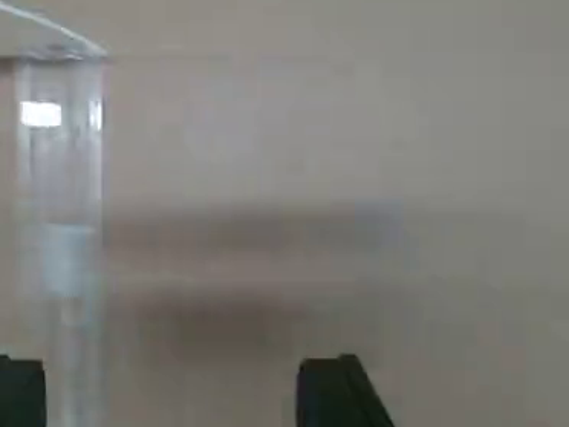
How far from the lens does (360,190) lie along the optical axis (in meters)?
0.424

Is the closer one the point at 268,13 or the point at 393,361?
the point at 268,13

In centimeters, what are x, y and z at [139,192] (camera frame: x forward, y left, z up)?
(41.4, 10.3, 1.5)

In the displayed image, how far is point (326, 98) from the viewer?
0.417 m

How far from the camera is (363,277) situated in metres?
0.429

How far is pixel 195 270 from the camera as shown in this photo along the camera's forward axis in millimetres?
421

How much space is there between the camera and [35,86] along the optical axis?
1.316 ft

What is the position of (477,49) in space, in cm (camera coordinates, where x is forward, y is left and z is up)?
(42.1, -13.2, 11.4)

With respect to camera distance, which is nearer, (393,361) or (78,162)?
(78,162)

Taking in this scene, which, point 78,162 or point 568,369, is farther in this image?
point 568,369

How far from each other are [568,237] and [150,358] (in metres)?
0.305

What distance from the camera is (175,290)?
0.421 m

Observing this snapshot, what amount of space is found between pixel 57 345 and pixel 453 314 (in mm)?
283

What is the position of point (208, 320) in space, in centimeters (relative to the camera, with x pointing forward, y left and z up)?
(42.5, 5.5, -7.6)

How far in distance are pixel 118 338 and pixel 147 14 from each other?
233 millimetres

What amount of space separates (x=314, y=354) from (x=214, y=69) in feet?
0.700

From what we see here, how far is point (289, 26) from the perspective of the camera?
41.1 cm

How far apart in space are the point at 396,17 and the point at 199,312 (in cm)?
24.9

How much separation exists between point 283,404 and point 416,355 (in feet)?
0.329

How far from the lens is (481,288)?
1.426ft

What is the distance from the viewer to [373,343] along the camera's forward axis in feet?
1.421
